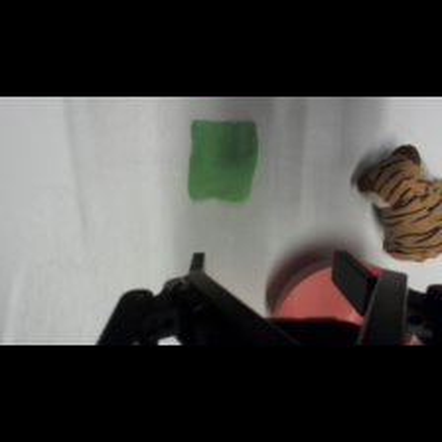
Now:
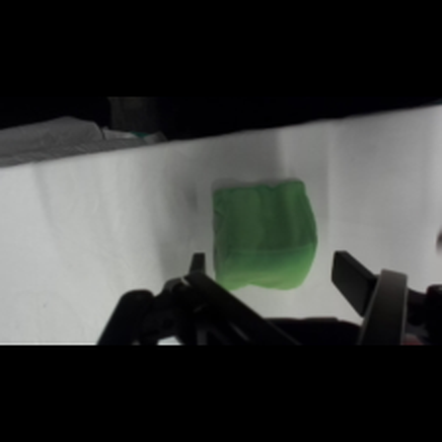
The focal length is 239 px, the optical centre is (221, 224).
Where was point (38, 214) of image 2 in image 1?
[65, 126]
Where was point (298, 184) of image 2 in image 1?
[252, 124]
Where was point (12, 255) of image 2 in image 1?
[42, 156]
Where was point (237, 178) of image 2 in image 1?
[210, 116]
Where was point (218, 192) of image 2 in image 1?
[195, 124]
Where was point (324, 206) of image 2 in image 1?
[270, 144]
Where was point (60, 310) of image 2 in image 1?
[71, 203]
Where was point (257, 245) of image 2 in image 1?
[215, 156]
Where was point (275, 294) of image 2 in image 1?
[231, 209]
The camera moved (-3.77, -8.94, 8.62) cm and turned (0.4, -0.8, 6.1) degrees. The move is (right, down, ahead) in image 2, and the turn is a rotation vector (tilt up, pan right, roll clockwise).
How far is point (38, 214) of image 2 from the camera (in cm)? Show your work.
In image 1: (65, 126)
Lens distortion: small
Corrected for the turn = (65, 126) rotated by (-0.4, 0.8, -6.1) degrees = (61, 146)
Parallax in y = 146 − 214 = -68 px
Pixels from centre = 146 − 224 = -78 px
Depth = (focal length × move down − pixels from centre × move ahead) ÷ parallax = (239 × (-8.94) − (-78) × 8.62) ÷ (-68) = (-2136.66 − (-672.36)) ÷ (-68) = -1464.3 ÷ (-68) = 21.5 cm
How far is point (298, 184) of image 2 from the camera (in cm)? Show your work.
In image 1: (252, 124)
Lens distortion: small
Corrected for the turn = (252, 124) rotated by (-0.4, 0.8, -6.1) degrees = (245, 123)
Parallax in y = 123 − 184 = -61 px
Pixels from centre = 123 − 224 = -101 px
Depth = (focal length × move down − pixels from centre × move ahead) ÷ parallax = (239 × (-8.94) − (-101) × 8.62) ÷ (-61) = (-2136.66 − (-870.62)) ÷ (-61) = -1266.04 ÷ (-61) = 20.8 cm
